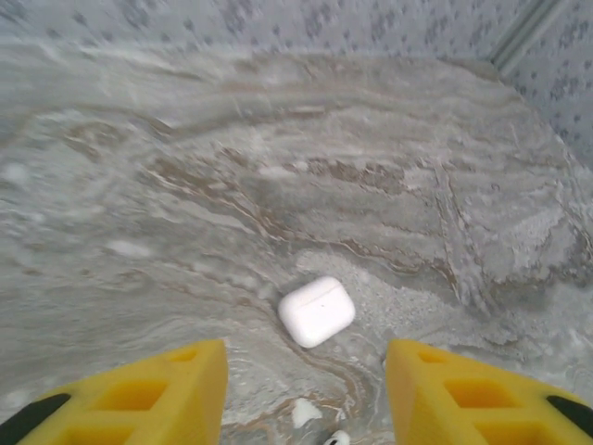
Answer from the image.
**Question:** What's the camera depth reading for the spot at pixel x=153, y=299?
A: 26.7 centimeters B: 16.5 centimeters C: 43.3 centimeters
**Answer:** A: 26.7 centimeters

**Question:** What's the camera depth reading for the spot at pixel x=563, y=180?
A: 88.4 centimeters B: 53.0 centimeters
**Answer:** B: 53.0 centimeters

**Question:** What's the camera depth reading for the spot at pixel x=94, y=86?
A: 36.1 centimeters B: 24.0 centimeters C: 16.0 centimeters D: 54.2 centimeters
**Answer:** A: 36.1 centimeters

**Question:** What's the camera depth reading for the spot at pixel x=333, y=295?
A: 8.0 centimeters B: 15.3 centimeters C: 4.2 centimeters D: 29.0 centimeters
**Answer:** D: 29.0 centimeters

